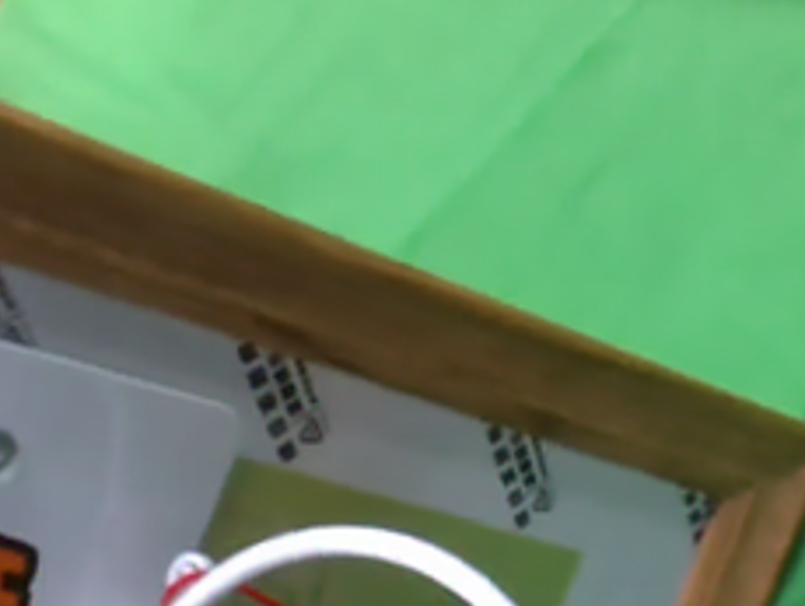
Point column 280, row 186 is zero centimetres above the table.
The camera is fifty centimetres above the table.
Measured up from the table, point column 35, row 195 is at twenty-four centimetres.
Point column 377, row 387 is fourteen centimetres above the table.
